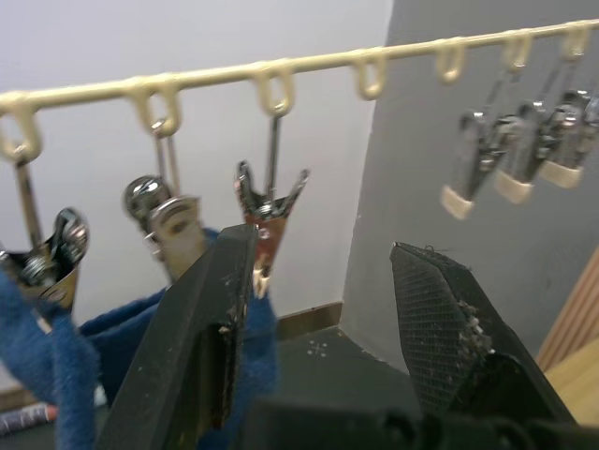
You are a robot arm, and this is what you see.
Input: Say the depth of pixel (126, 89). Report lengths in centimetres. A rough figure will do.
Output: Pixel (126, 89) sits about 15 cm away.
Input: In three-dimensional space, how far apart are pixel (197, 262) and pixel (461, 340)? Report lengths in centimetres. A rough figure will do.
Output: Somewhere around 6 cm.
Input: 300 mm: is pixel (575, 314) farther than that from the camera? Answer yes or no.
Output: Yes.
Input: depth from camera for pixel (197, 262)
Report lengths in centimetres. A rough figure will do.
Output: It's roughly 8 cm from the lens.
